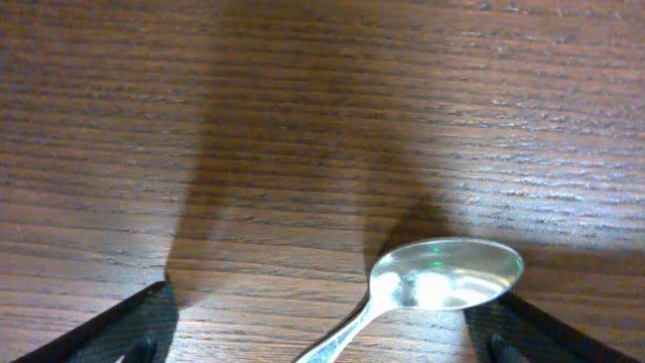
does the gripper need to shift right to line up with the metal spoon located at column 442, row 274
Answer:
Yes.
